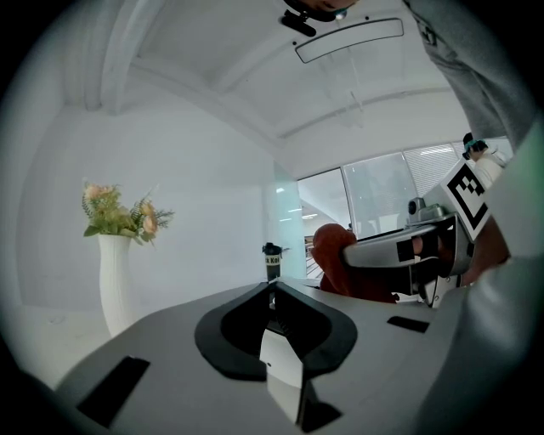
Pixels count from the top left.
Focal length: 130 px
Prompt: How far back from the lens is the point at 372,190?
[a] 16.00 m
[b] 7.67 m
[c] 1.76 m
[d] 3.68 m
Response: c

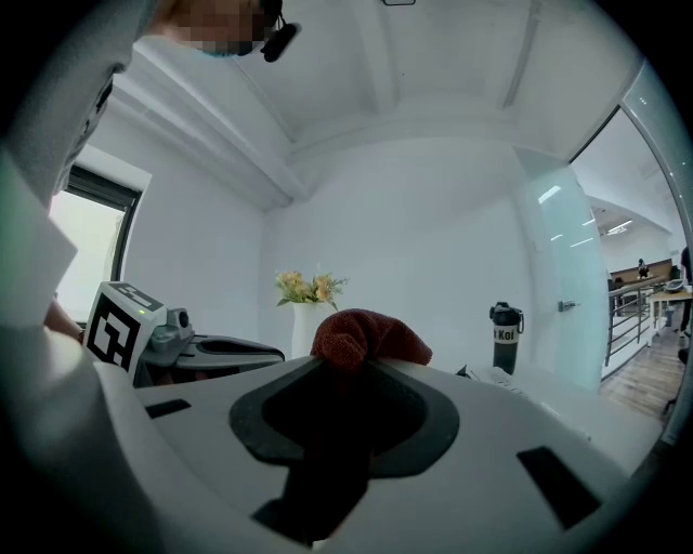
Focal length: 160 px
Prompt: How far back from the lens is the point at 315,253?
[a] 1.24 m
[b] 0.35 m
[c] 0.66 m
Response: a

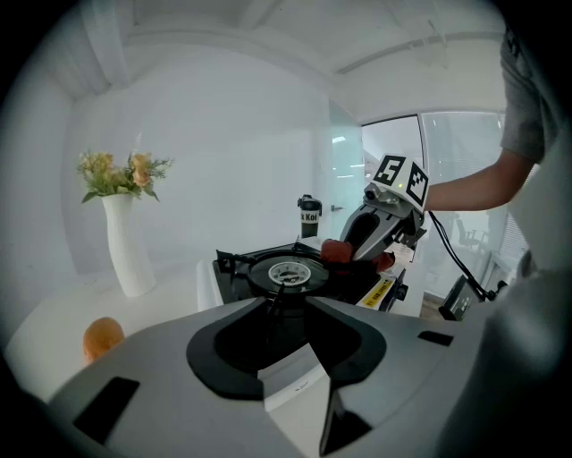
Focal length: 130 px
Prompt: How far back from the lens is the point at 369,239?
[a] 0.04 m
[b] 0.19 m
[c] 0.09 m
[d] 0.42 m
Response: b

